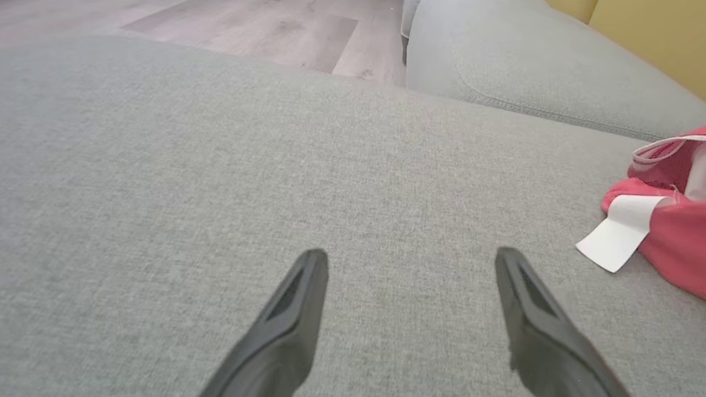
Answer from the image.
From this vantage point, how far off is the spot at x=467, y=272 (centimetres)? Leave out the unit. 19.7
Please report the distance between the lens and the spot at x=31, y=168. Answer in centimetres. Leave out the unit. 22.7
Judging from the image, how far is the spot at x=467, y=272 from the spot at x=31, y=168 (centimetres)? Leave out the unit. 22.0
